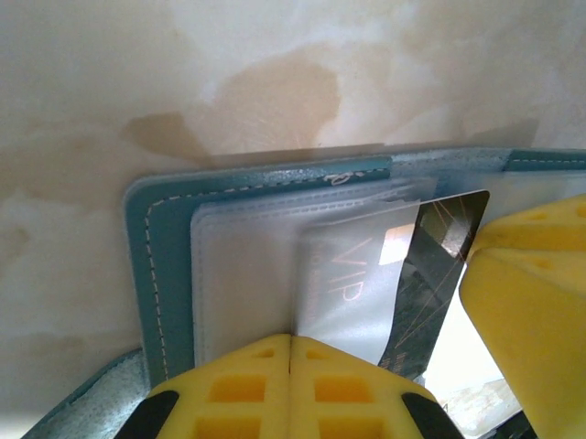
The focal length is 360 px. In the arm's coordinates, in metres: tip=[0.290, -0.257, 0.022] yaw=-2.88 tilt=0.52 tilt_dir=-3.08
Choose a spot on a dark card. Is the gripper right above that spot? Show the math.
Dark card: pixel (435, 265)
Spot straight below the gripper: (275, 332)
Gap right in the image ~ 0.043 m
Gap up in the image ~ 0.015 m
Image right, in the arm's axes = (cos(yaw), sin(yaw)) = (cos(-2.88), sin(-2.88)) = (-0.966, -0.259)
Image up, in the arm's axes = (-sin(yaw), cos(yaw)) = (0.259, -0.966)
Move = gap right * image right + gap up * image up = 0.043 * (-0.966, -0.259) + 0.015 * (0.259, -0.966) = (-0.038, -0.026) m
New position = tip + move = (0.290, -0.257) + (-0.038, -0.026) = (0.252, -0.283) m
Length of the move = sqrt((-0.038)**2 + (-0.026)**2) = 0.046 m
Lined up (within 0.02 m)? 0.046 >= 0.02, so no
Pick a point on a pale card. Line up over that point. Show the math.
Pale card: pixel (343, 284)
Spot straight below the gripper: (275, 332)
Gap right in the image ~ 0.014 m
Gap up in the image ~ 0.019 m
Image right, in the arm's axes = (cos(yaw), sin(yaw)) = (cos(-2.88), sin(-2.88)) = (-0.966, -0.259)
Image up, in the arm's axes = (-sin(yaw), cos(yaw)) = (0.259, -0.966)
Move = gap right * image right + gap up * image up = 0.014 * (-0.966, -0.259) + 0.019 * (0.259, -0.966) = (-0.009, -0.022) m
New position = tip + move = (0.290, -0.257) + (-0.009, -0.022) = (0.281, -0.279) m
Length of the move = sqrt((-0.009)**2 + (-0.022)**2) = 0.024 m
Already lined up (within 0.02 m)? 0.024 >= 0.02, so no
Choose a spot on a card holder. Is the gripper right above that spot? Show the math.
Card holder: pixel (166, 275)
Spot straight below the gripper: (275, 332)
Gap right in the image ~ -0.024 m
Gap up in the image ~ 0.032 m
Image right, in the arm's axes = (cos(yaw), sin(yaw)) = (cos(-2.88), sin(-2.88)) = (-0.966, -0.259)
Image up, in the arm's axes = (-sin(yaw), cos(yaw)) = (0.259, -0.966)
Move = gap right * image right + gap up * image up = -0.024 * (-0.966, -0.259) + 0.032 * (0.259, -0.966) = (0.031, -0.025) m
New position = tip + move = (0.290, -0.257) + (0.031, -0.025) = (0.321, -0.282) m
Length of the move = sqrt(0.031**2 + (-0.025)**2) = 0.040 m
Lined up (within 0.02 m)? 0.040 >= 0.02, so no
